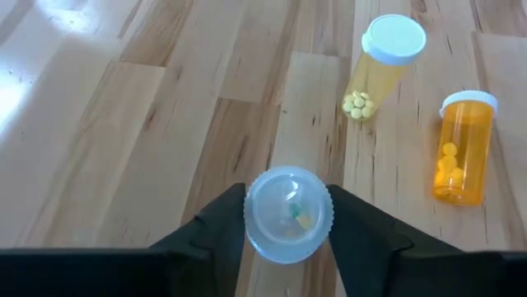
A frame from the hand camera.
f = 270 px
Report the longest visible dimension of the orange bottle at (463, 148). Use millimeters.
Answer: ~65 millimeters.
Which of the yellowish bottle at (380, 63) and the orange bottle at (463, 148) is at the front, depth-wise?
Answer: The yellowish bottle.
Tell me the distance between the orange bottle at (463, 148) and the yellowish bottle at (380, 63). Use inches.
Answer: ~2.9 inches.
